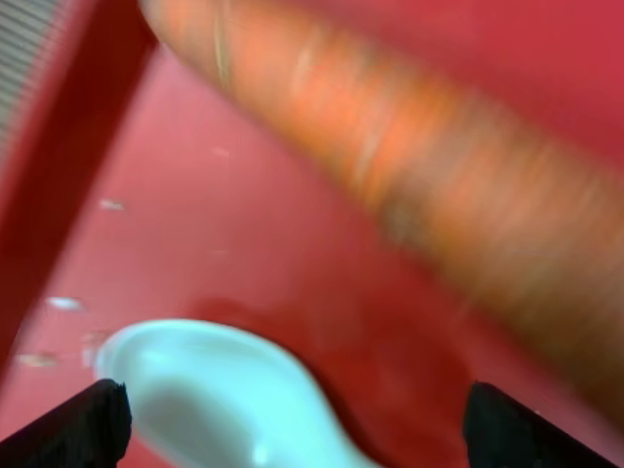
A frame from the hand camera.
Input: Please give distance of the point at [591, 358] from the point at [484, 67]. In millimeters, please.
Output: ~62mm
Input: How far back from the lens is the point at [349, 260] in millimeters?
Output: ~105mm
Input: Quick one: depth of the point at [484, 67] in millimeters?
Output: ~99mm
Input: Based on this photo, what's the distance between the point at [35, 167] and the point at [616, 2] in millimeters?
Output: ~126mm
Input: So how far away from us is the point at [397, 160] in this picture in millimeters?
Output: ~96mm
